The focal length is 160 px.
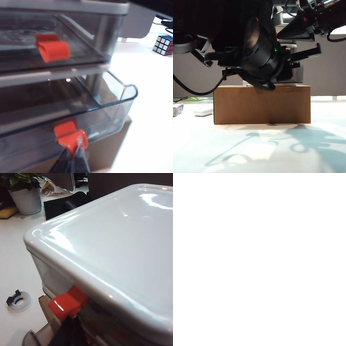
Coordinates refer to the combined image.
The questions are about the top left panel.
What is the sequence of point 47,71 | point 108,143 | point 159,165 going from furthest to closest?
point 159,165 → point 108,143 → point 47,71

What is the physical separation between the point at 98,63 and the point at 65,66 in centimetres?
2.7

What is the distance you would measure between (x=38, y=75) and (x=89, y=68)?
0.039 meters

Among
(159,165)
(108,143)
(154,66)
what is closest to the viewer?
(108,143)

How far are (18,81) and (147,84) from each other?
380 mm

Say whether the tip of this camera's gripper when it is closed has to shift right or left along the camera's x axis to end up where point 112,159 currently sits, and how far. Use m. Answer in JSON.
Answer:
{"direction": "right", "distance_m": 0.041}

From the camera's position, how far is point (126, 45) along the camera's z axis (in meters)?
0.668

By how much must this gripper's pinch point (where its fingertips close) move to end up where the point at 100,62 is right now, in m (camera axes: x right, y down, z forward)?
(0.019, -0.058, 0.036)

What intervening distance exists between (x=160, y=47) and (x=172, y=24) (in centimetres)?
51.2

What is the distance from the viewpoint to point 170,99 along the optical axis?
0.386 m

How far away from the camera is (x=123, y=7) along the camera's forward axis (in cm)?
10.5

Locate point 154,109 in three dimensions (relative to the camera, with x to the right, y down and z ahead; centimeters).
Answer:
(14.4, 4.8, 34.7)

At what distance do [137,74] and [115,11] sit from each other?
384 millimetres

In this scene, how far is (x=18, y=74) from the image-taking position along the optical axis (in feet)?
0.349

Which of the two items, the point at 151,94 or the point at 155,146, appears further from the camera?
the point at 151,94

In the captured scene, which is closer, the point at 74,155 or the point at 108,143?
the point at 74,155

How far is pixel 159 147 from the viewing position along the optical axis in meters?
0.264

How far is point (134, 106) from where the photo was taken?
342 millimetres

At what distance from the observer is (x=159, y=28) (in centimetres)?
91.1

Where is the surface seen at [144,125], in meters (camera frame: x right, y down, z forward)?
(0.108, 0.072, 0.302)

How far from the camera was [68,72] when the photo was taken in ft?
0.395

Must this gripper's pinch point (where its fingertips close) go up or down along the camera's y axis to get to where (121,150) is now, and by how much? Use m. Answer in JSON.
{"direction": "down", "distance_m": 0.059}

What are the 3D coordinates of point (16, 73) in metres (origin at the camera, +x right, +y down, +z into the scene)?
(-0.045, -0.008, 0.106)

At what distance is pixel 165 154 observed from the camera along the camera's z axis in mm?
255

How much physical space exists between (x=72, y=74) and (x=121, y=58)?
45.4cm

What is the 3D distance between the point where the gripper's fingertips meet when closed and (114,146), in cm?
10.7

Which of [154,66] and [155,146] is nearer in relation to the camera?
[155,146]
